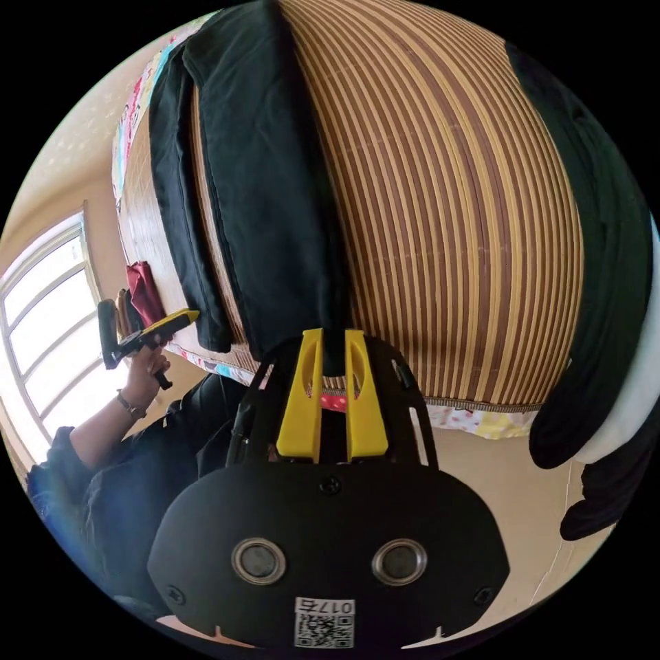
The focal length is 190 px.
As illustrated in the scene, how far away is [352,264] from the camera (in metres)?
0.12

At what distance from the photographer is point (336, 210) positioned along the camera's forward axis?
0.11 meters

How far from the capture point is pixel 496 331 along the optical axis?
0.10 m

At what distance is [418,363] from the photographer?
0.14 m

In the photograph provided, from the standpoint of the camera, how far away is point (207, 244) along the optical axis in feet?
0.63

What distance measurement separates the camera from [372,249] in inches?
4.58

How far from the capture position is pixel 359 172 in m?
0.09

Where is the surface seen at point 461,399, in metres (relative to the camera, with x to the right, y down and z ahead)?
(0.104, 0.048, 0.130)

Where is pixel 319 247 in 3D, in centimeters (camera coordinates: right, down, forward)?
(-0.8, -5.7, 11.2)

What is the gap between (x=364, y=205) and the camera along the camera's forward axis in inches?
4.00

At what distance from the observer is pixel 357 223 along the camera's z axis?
10.9 centimetres
